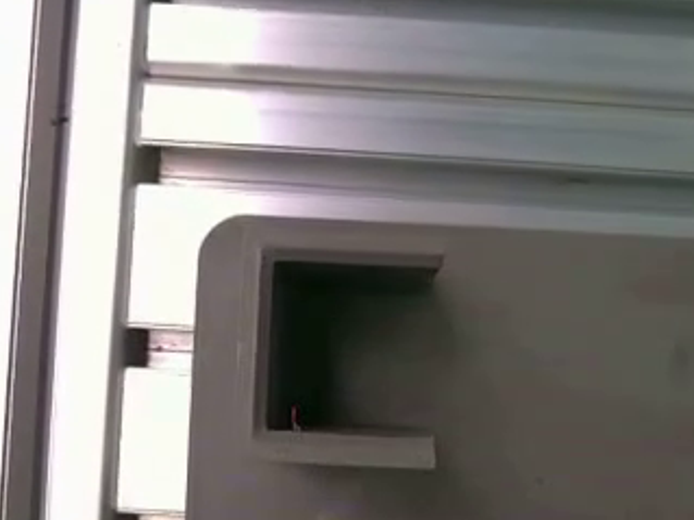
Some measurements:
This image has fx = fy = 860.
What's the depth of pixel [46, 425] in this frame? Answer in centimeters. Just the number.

18.7

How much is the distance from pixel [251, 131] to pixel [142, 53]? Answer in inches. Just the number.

1.2

